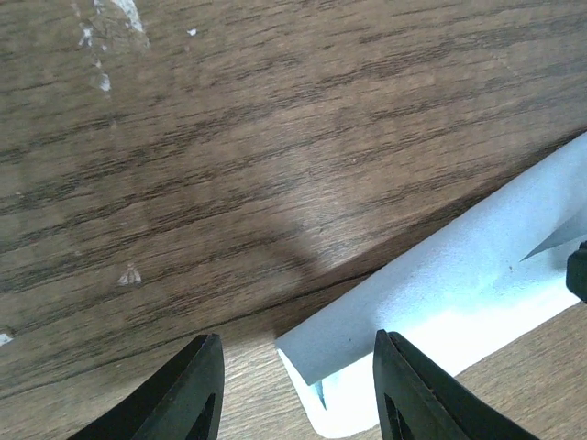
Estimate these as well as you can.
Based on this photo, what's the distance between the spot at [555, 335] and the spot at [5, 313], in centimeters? It comes to 19.1 cm.
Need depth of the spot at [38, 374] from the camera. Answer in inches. Roughly 3.6 in from the viewpoint.
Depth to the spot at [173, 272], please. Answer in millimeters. Somewhere near 97 mm.
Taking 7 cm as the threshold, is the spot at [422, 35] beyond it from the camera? yes
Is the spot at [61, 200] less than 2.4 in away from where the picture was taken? no
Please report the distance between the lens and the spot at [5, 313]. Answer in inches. Estimated at 3.4 in.
